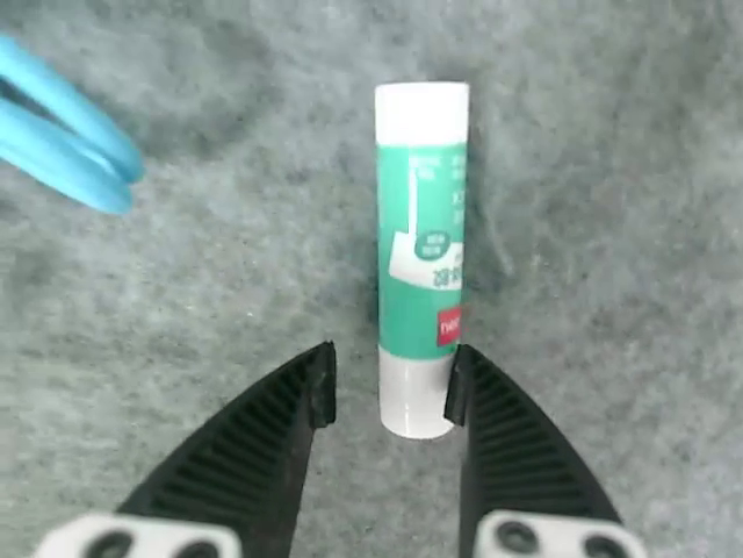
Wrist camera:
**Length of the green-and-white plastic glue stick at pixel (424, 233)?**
About 8.9 centimeters

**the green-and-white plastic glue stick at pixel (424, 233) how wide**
About 2.1 centimeters

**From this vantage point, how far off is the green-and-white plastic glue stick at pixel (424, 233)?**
About 11.9 centimeters

